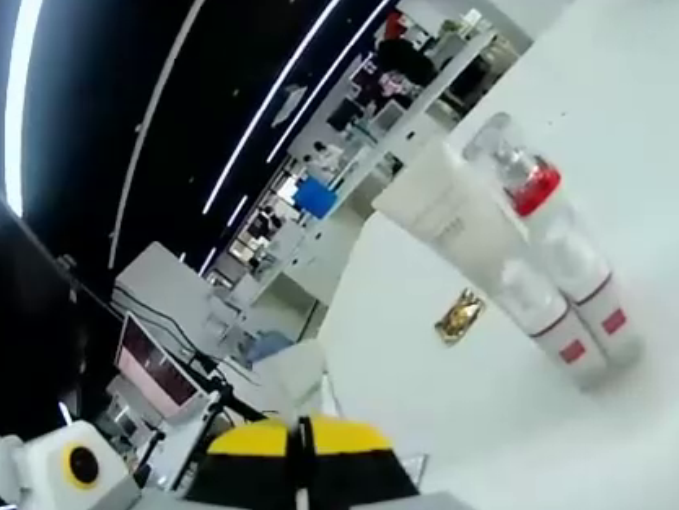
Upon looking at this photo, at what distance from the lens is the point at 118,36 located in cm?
161.0

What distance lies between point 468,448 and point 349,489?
0.223 meters

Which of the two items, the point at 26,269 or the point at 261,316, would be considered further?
the point at 261,316

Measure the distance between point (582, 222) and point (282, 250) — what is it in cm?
321.3

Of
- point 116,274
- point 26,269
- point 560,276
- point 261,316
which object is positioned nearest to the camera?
point 560,276

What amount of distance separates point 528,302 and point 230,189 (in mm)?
5644

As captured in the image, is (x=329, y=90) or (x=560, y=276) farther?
(x=329, y=90)

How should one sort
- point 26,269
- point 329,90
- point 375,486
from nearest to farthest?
point 375,486, point 26,269, point 329,90

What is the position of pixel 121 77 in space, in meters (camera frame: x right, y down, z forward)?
(-1.609, -1.384, 1.949)

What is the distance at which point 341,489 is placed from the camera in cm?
6.3

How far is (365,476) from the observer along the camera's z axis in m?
0.068

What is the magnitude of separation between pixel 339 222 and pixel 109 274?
3364 millimetres

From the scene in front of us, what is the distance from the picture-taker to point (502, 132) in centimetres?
16.8

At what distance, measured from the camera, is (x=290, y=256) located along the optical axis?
314.2 centimetres

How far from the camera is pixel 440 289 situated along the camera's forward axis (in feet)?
1.520

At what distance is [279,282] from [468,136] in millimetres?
3344

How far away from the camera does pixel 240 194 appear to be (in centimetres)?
542.9

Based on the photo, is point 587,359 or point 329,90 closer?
point 587,359

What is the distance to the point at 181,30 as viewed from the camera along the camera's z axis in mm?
2084

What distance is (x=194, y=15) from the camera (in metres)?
2.031

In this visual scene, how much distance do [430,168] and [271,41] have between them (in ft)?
13.974

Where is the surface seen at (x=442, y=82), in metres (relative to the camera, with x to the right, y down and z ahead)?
(0.847, -1.370, 2.400)

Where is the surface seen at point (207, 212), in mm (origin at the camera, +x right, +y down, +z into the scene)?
(-2145, -708, 5276)
